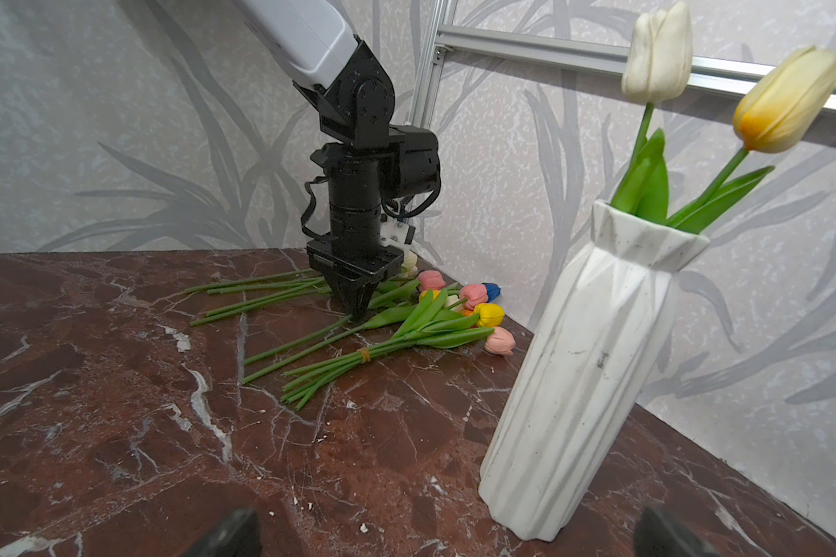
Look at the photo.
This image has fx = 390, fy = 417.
Input: After a quarter turn clockwise, is the yellow tulip at (782, 103) below or above the white ribbed vase?
Output: below
Input: To move the white ribbed vase away from the middle of the image, do I slide it left or right?
Output: right
Input: Is a left pan the correct fix for the white tulip at (660, 53) being off-centre?
Output: no
Input: From the camera's own point of view, is the yellow tulip at (782, 103) toward its right or left?
Output: right
